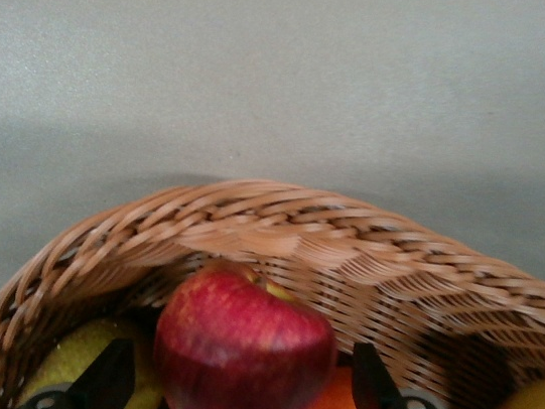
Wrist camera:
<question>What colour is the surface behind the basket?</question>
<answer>The surface is grey.</answer>
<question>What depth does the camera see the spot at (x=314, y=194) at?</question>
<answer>approx. 14.2 cm</answer>
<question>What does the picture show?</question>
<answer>A woven wicker basket on a plain grey surface holds a red apple and other fruit, with dark gripper fingers at the bottom edge.</answer>
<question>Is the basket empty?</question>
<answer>No, the basket isn't empty.</answer>
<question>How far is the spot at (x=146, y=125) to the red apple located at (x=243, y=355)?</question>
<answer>approx. 12.1 cm</answer>
